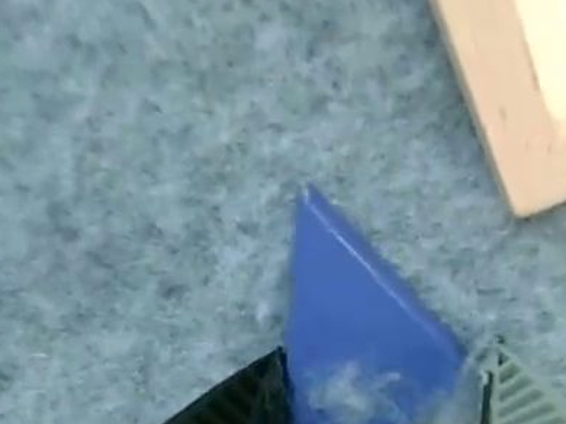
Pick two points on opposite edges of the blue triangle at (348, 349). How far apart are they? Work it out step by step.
Actual span ≈ 3.1 cm
Opposite edges: (284, 347), (462, 354)
Span in the image = √((462 - 284)² + (354 - 347)²) = 178 px
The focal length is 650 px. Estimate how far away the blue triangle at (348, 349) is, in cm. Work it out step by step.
Distance from the camera = focal length × actual span / span in the image = 650 × 3.1 / 178 = 11.3 cm
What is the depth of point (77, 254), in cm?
11.2
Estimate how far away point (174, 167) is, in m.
0.105
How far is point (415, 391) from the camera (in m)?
0.113
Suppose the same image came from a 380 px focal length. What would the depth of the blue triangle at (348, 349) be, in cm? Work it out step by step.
Distance from the camera = focal length × actual span / span in the image = 380 × 3.1 / 178 = 6.6 cm
